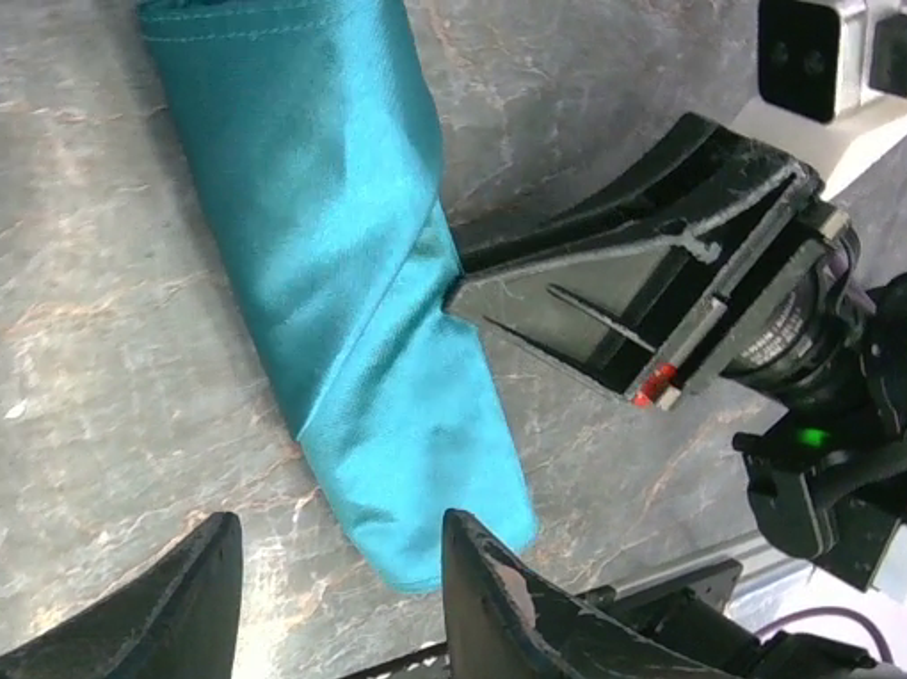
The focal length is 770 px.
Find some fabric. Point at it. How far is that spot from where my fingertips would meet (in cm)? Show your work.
Where the fingertips would meet: at (337, 525), depth ~ 14.9 cm
Fabric: at (301, 107), depth ~ 21.3 cm
Ahead = object depth - fingertip depth = 21.3 - 14.9 = 6.4 cm
Right of the fingertips ~ -1.1 cm
Down from the fingertips ~ -10.8 cm
Straight-line distance = sqrt(ahead**2 + right**2 + down**2) = sqrt(6.4**2 + (-1.1)**2 + (-10.8)**2) = 12.6 cm
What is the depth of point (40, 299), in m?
0.220
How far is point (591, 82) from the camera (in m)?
0.309
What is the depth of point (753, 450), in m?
0.353
